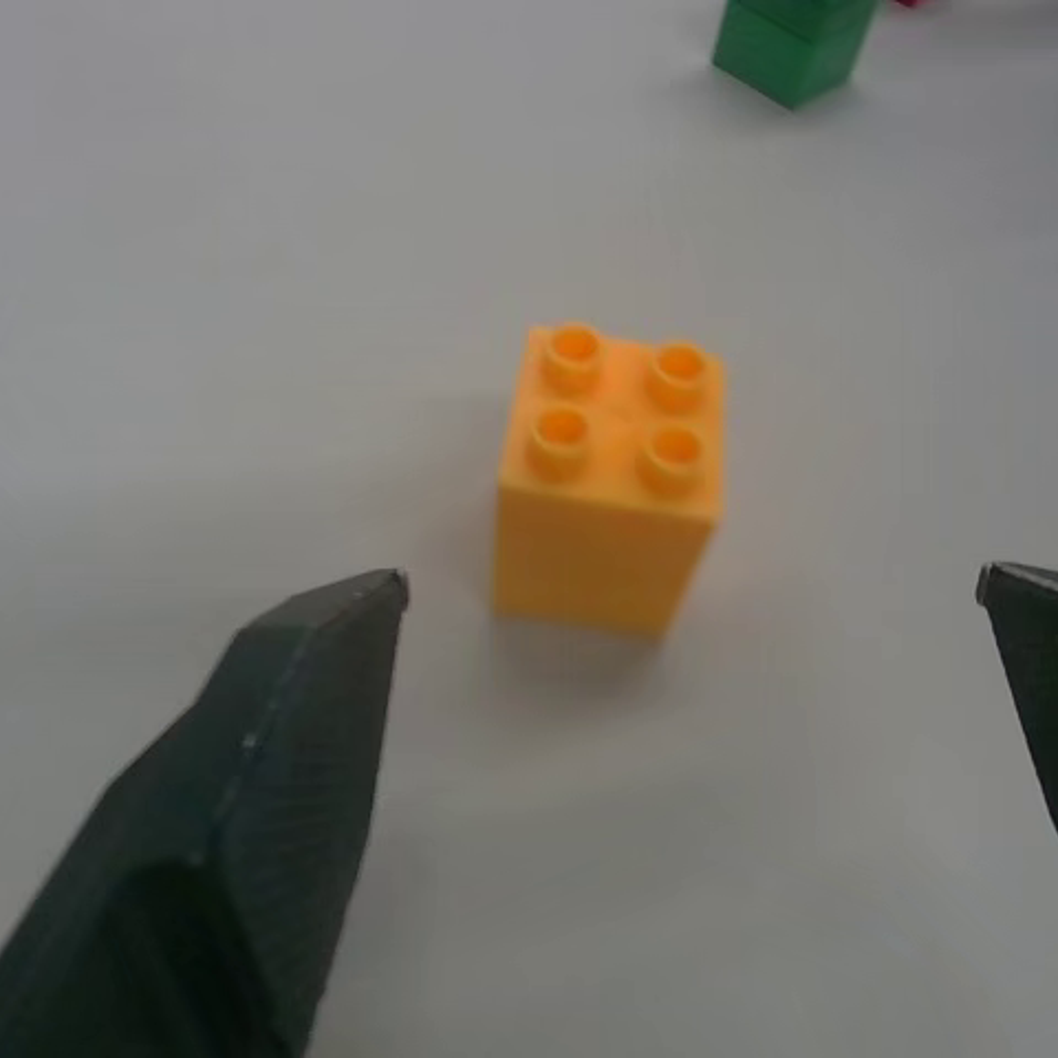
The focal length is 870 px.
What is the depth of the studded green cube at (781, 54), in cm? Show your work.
Real size ≈ 4.0 cm
Endpoints: (715, 54), (858, 54)
Size in the image = 858 − 715 = 143 px
Distance from the camera = focal length × real size ÷ size in the image = 870 × 4.0 ÷ 143 = 24.3 cm
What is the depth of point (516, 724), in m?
0.13
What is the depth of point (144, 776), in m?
0.06
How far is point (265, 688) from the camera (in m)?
0.07
